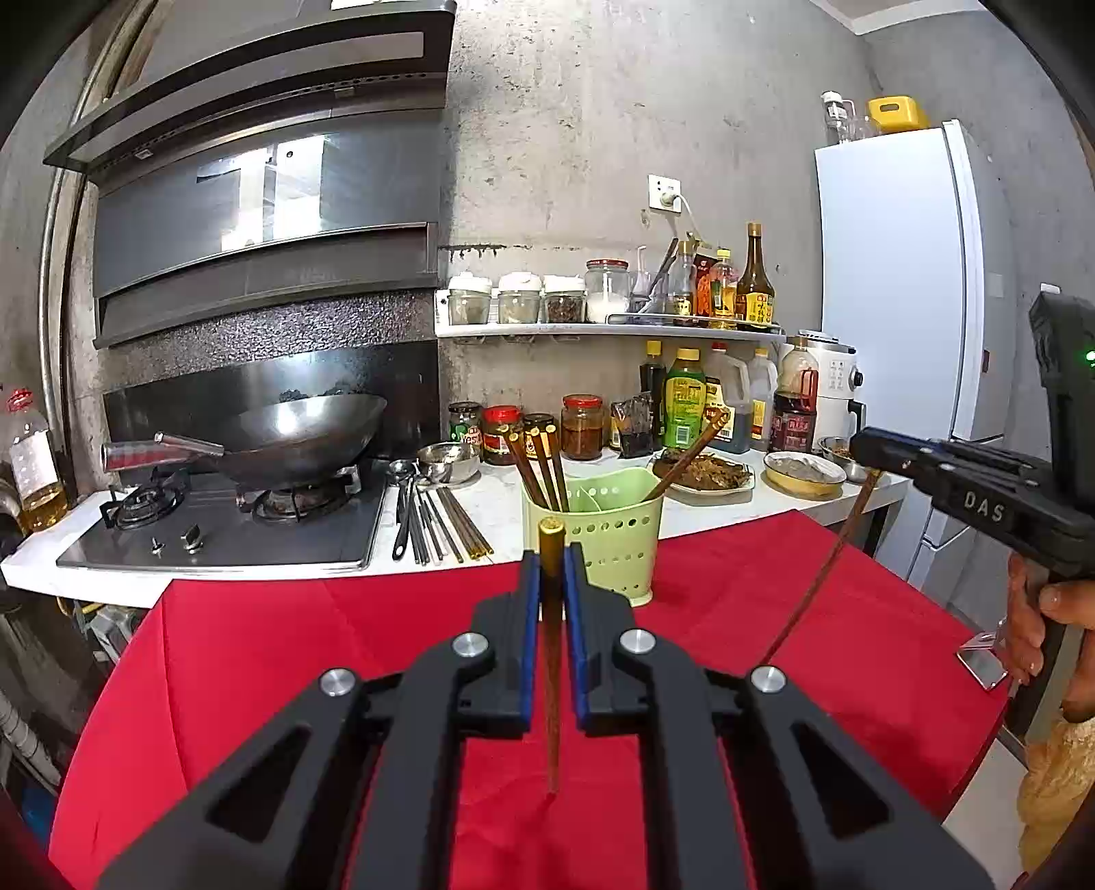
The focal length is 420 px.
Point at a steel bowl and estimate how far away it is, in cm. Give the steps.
Location: (446, 461)
Edge pixels: (418, 462), (480, 462)
Size in the image = 480 - 418 = 62 px
Actual size ~ 11.7 cm
Distance = focal length * actual size / size in the image = 420 * 11.7 / 62 = 79.3 cm
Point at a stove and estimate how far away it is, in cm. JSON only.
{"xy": [294, 524], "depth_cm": 58.0}
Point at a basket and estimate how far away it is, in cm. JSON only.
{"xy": [610, 517], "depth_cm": 39.5}
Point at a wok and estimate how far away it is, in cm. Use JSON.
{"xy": [287, 459], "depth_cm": 50.6}
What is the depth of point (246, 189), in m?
0.553
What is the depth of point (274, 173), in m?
0.560
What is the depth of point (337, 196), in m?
0.625
